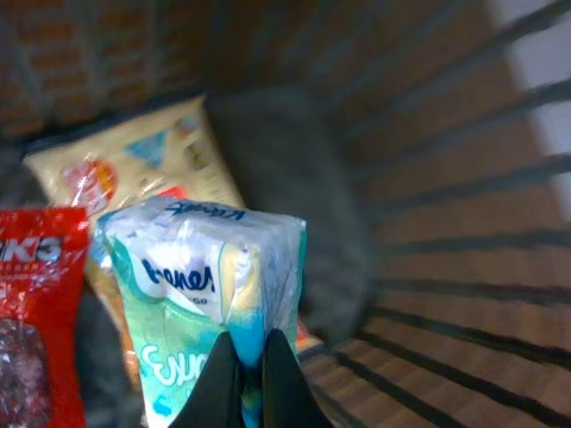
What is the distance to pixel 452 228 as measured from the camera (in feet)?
0.90

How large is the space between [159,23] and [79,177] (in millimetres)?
117

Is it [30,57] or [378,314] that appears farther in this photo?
[378,314]

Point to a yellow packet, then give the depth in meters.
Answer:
[148,155], 0.265 meters

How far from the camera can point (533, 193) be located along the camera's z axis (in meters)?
0.22

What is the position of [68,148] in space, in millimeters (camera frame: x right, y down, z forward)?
(-151, -46, 257)

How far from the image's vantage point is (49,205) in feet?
0.84

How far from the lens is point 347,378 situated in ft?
0.90

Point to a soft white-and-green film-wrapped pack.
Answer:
(195, 285)

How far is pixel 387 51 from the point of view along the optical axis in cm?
26.9

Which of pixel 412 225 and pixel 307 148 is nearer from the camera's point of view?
pixel 412 225

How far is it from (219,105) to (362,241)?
170mm

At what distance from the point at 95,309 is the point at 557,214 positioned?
292mm

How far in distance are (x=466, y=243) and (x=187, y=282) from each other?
22.8 cm

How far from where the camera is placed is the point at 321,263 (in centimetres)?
33.4

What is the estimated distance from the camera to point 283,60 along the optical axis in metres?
0.30

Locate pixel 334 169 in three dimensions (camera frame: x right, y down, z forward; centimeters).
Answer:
(4.3, -4.0, 34.8)

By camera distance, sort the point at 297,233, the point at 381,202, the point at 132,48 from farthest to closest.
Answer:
1. the point at 381,202
2. the point at 132,48
3. the point at 297,233

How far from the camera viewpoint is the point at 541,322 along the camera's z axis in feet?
0.74
